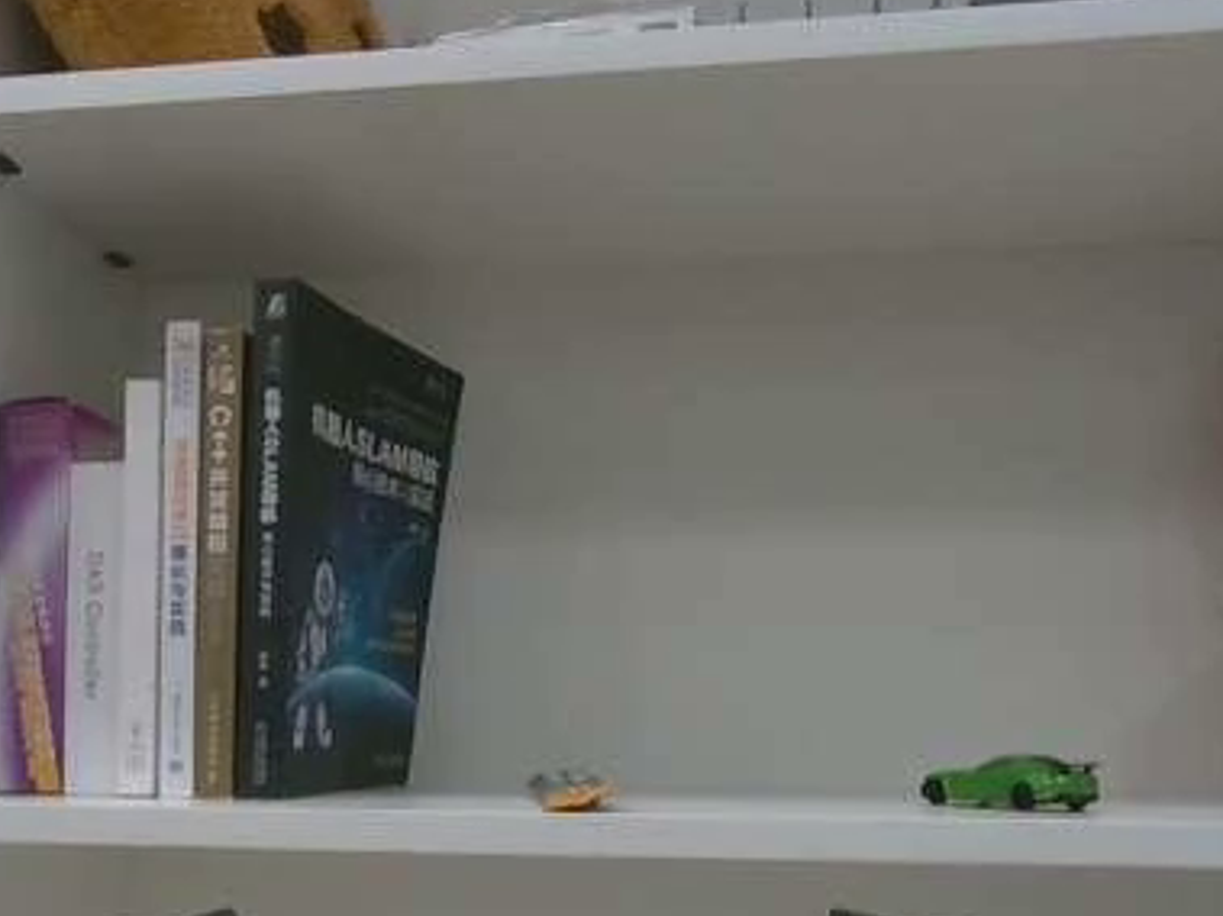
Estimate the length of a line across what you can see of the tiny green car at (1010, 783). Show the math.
Actual size ≈ 7.5 cm
Edge pixels: (924, 783), (1095, 783)
Apparent size = 1095 - 924 = 171 px
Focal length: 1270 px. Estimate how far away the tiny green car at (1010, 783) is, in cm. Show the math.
Distance from the camera = focal length * actual size / apparent size = 1270 * 7.5 / 171 = 55.7 cm
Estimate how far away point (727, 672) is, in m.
0.765
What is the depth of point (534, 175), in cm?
65.9
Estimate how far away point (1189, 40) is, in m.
0.524
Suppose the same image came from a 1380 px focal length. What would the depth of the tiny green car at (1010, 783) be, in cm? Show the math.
Distance from the camera = focal length * actual size / apparent size = 1380 * 7.5 / 171 = 60.5 cm
